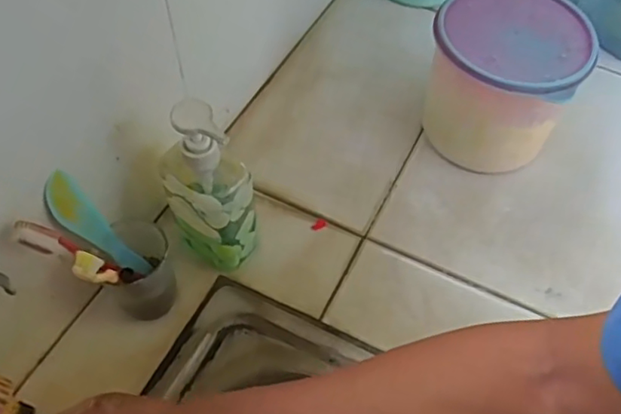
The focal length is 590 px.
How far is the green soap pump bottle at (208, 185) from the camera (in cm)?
54.6
